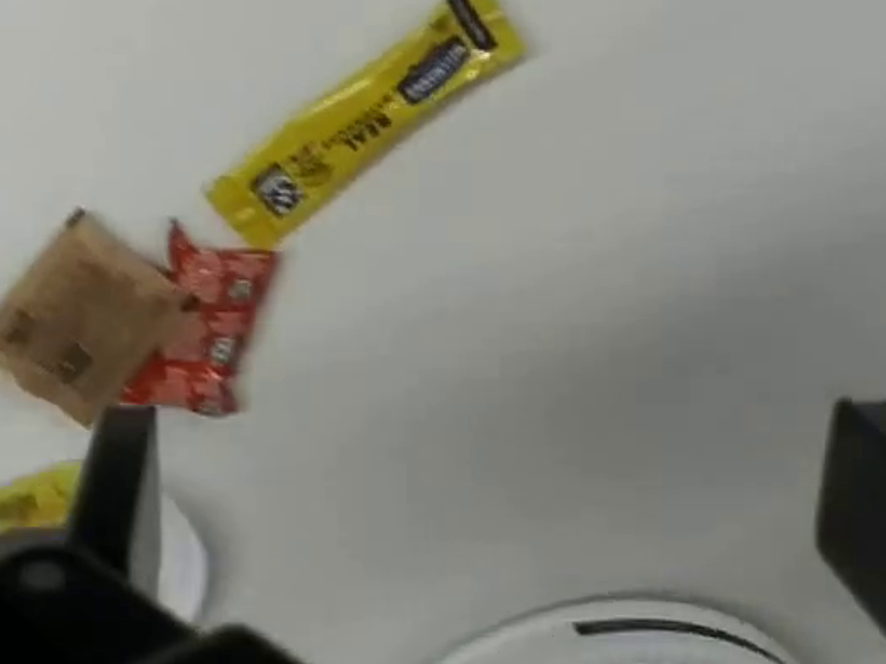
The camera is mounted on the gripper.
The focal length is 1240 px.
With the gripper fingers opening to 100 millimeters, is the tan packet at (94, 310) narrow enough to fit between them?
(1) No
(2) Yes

(2)

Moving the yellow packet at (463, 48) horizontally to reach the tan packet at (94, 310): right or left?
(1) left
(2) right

(1)

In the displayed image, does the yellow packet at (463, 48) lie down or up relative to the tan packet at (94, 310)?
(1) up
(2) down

(1)

